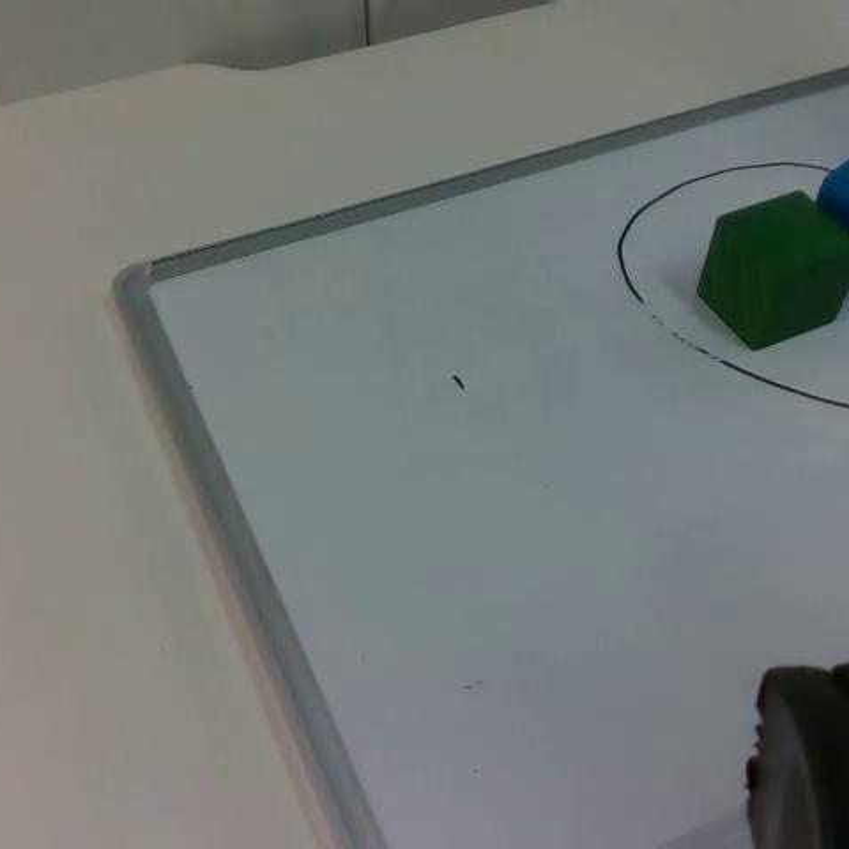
**Does the green cube measure less than 4 cm from side to side? (yes/no)**
no

**Distance of the green cube at (780, 264) relative to the board at (533, 520)?**
around 16.8 cm

**How far off is the green cube from whoever took this picture?**
around 50.1 cm

**What's the depth to the board?**
around 46.8 cm

